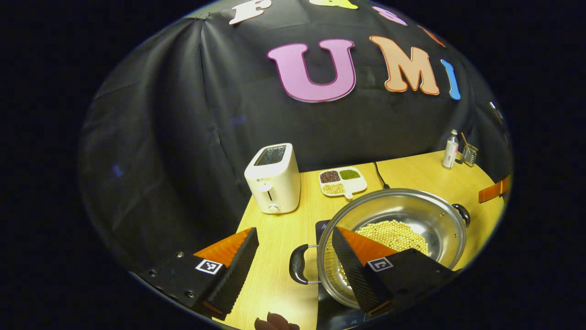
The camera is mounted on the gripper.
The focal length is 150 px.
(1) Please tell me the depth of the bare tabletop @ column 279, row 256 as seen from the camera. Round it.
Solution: 27 centimeters
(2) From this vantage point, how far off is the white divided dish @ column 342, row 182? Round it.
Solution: 48 centimeters
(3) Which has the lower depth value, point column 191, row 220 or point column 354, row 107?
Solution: Point column 191, row 220
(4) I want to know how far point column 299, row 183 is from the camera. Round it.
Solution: 51 centimeters
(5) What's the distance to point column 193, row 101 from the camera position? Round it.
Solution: 42 centimeters
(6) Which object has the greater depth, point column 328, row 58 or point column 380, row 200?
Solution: Point column 328, row 58
